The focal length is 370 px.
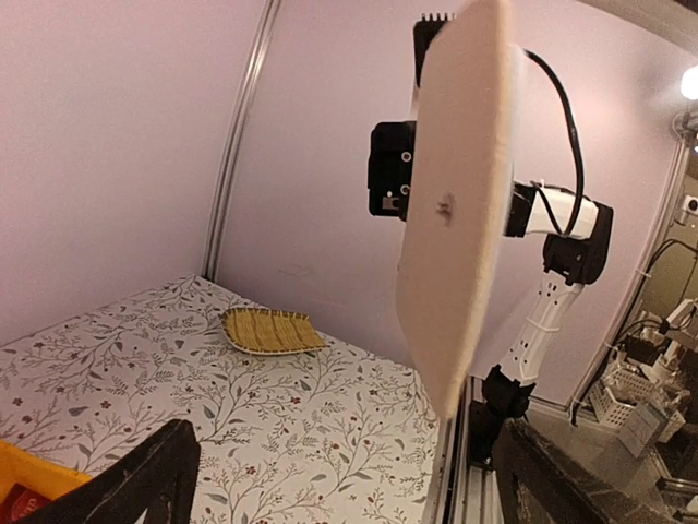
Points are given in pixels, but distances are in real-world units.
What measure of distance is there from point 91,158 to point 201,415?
1.549 ft

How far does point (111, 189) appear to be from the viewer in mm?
605

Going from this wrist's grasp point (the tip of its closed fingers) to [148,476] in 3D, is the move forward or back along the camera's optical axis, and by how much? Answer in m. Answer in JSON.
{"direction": "back", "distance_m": 0.028}

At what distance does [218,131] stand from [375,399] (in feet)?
2.333

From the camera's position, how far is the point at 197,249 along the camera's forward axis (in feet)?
3.078

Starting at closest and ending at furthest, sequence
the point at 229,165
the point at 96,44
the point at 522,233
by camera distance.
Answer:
the point at 522,233 < the point at 96,44 < the point at 229,165

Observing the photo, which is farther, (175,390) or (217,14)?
(217,14)

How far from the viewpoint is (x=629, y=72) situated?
0.583m

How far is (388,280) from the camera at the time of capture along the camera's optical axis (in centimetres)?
85.6

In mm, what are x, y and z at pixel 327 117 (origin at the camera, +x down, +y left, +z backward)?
(-325, 41, -826)

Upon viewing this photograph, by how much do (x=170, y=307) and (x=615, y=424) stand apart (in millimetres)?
1111

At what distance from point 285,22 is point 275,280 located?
67.2 cm

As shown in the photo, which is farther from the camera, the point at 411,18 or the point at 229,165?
the point at 229,165

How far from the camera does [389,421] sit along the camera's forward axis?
611 millimetres

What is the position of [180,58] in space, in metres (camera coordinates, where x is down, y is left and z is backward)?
(-0.404, 0.336, -0.633)

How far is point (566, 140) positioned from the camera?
2.195 feet

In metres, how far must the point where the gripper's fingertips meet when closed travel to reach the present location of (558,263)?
0.525

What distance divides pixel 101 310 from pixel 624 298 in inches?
44.97

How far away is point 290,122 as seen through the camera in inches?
33.74

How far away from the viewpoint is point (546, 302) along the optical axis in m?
0.513

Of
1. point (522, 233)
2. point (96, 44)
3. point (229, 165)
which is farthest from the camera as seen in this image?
point (229, 165)

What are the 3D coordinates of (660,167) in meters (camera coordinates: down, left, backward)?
(-0.198, -0.698, -0.601)

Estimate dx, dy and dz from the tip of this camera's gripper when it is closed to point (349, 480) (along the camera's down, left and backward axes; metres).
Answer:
(0.264, -0.005, -0.367)

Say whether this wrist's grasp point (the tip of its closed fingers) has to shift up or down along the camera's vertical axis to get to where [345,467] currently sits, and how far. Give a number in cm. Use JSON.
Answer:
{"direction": "down", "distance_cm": 25.6}

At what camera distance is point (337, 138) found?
0.829m

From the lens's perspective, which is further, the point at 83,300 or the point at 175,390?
the point at 83,300

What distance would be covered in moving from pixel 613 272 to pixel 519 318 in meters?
0.247
